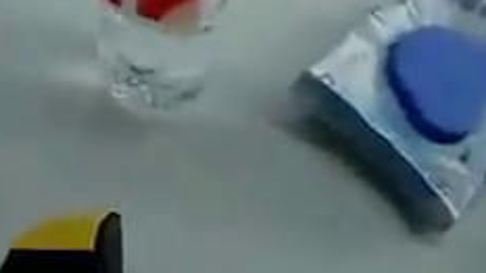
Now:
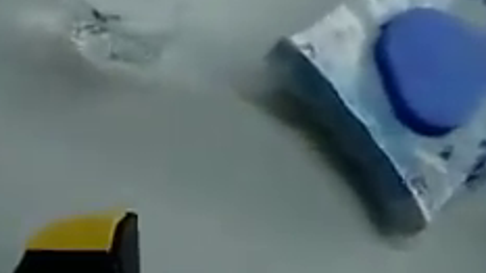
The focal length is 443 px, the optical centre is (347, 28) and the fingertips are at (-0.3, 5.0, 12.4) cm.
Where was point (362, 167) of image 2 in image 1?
[390, 177]
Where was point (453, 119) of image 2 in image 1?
[467, 125]
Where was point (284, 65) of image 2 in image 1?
[309, 94]
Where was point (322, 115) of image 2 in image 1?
[348, 135]
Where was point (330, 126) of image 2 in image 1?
[357, 144]
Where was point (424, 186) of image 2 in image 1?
[448, 188]
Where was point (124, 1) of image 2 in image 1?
[158, 54]
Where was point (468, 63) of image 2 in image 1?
[473, 72]
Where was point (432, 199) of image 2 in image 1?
[457, 198]
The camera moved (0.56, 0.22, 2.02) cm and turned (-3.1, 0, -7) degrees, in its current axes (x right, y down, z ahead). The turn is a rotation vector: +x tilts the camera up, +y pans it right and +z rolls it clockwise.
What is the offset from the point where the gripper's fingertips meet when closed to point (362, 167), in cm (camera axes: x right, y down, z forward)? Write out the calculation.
Match in image 1: (390, 177)
Lens distortion: too large to triangulate
Depth by eye ≈ 19.8 cm
Right of the camera ≈ 0.7 cm
Down from the camera ≈ 6.4 cm
Offset = (right, down, depth) − fingertips = (0.7, 6.4, 19.8) − (-0.3, 5.0, 12.4) = (1.0, 1.4, 7.4) cm
Is that point where the fingertips would close? no
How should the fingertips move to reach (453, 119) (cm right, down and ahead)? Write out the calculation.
Match in image 1: (467, 125)
Lens distortion: small
With the camera's turn undone = (467, 125) rotated by (3.1, 0, 7) degrees = (455, 114)
Shift in y = 114 − 119 = -5 px, too small to triangulate
Depth by eye ≈ 23.0 cm
Right of the camera ≈ 5.7 cm
Down from the camera ≈ 4.9 cm
Offset = (right, down, depth) − fingertips = (5.7, 4.9, 23.0) − (-0.3, 5.0, 12.4) = (6.0, -0.1, 10.6) cm
Is that point where the fingertips would close? no
